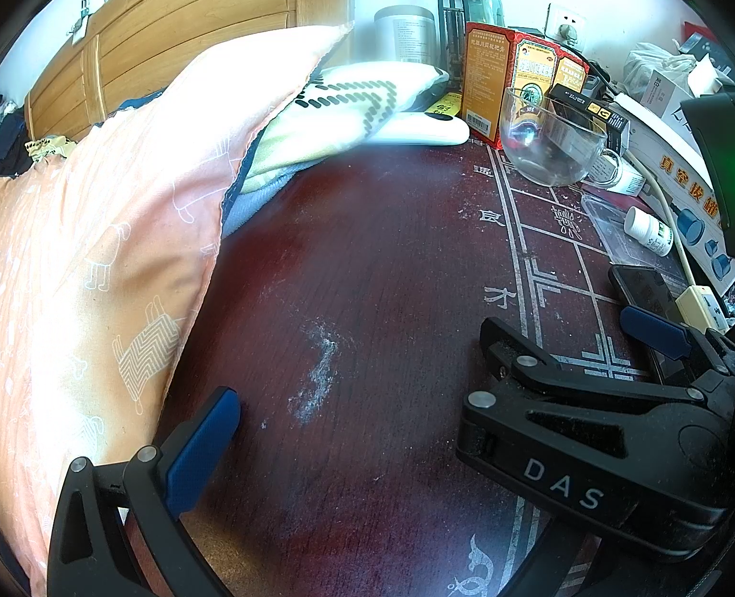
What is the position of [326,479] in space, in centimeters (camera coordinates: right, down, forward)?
(-1.5, 6.4, 9.1)

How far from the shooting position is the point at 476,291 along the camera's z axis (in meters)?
0.14

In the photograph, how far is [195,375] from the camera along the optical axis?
114 mm

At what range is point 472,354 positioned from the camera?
0.12 m

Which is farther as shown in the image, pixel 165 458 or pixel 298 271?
pixel 298 271

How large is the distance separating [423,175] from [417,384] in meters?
0.17

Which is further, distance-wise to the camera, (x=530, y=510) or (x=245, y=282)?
(x=245, y=282)

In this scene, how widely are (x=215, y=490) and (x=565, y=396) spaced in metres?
0.12

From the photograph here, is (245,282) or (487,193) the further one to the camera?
(487,193)

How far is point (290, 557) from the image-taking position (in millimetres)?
70

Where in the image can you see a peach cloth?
(104, 256)

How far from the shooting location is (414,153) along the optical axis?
0.24 m

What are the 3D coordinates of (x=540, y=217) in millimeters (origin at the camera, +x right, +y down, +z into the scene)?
(130, -62, 190)

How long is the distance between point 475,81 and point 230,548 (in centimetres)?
38.9

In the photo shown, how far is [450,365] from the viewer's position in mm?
120

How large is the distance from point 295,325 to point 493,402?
93 millimetres

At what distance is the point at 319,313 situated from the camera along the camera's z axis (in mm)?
136

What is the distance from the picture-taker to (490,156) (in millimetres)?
249
